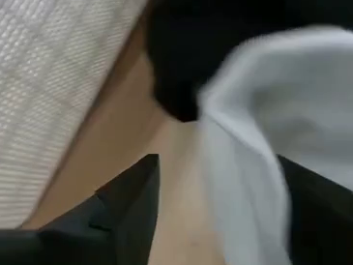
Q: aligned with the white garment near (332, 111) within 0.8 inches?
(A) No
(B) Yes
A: (A)
